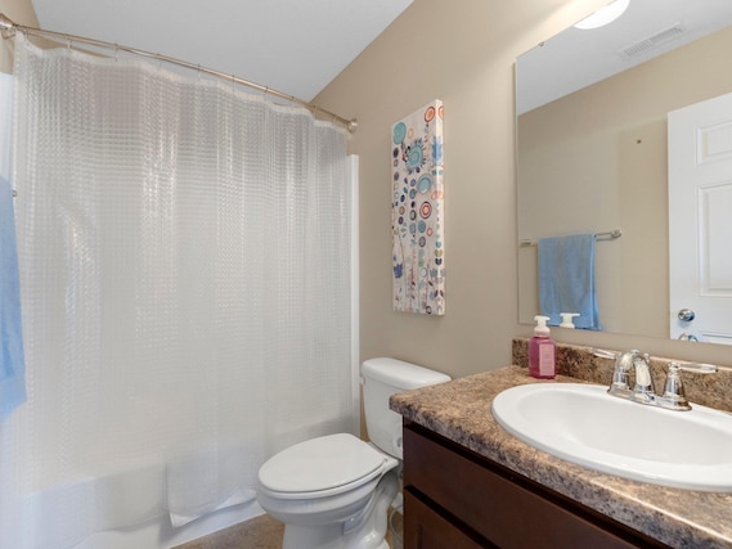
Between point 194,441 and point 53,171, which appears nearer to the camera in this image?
point 53,171

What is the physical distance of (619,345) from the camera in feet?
2.96

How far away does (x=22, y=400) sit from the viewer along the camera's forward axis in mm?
1070

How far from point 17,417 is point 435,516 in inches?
55.6

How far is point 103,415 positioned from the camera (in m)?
1.28

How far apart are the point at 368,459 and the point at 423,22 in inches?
72.7

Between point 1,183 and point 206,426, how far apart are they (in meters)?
1.14

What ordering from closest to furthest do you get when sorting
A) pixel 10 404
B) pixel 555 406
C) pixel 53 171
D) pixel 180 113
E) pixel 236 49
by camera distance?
pixel 555 406
pixel 10 404
pixel 53 171
pixel 180 113
pixel 236 49

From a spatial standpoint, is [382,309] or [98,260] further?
[382,309]

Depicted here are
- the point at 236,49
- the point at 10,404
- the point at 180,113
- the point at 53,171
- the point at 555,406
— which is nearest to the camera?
the point at 555,406

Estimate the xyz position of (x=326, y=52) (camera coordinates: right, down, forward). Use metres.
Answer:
(-0.22, -1.24, 1.85)

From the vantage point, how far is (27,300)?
1151 mm

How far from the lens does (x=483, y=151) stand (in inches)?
48.5

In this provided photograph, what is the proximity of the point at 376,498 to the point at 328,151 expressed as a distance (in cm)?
171

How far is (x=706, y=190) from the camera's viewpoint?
0.76 m

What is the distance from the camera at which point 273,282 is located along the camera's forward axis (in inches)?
65.4

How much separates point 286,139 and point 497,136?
1052 mm

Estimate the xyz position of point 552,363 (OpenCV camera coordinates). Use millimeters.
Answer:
(533, 253, 956)

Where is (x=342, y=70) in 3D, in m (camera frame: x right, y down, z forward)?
(-0.14, -1.25, 2.02)

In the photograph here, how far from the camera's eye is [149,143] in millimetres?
1349

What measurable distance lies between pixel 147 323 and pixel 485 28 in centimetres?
173

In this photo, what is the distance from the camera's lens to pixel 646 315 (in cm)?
86

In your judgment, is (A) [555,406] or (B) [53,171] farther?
(B) [53,171]
